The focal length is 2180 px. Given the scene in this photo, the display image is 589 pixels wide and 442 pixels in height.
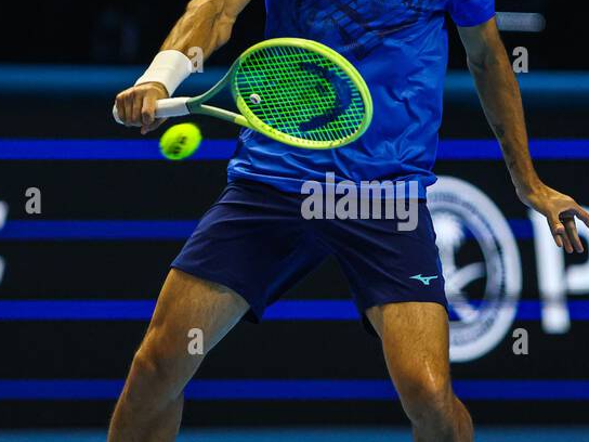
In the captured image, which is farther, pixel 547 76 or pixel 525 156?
pixel 547 76

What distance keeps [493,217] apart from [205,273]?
3931 millimetres

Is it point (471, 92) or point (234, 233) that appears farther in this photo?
point (471, 92)

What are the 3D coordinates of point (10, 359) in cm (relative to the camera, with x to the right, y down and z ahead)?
(-113, 55, 873)

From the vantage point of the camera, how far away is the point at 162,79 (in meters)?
4.59

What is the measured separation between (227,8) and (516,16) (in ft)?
19.3

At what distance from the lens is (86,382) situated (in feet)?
28.7

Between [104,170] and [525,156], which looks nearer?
[525,156]

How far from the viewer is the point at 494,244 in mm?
8753

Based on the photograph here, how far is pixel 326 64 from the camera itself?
4865 mm

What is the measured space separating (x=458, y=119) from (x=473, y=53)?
11.6 ft

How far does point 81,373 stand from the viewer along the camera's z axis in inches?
344

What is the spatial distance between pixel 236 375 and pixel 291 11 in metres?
3.95

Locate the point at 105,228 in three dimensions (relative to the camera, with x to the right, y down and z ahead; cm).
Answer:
(-76, 3, 877)

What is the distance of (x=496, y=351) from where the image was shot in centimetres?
882

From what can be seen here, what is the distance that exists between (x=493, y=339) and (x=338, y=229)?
12.7ft

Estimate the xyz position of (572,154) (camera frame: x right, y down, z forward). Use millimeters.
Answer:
(1133, -272, 8858)

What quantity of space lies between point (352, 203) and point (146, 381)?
2.06 feet

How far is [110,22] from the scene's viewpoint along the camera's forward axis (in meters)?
10.6

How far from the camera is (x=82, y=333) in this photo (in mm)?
8742

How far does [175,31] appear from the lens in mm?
4868
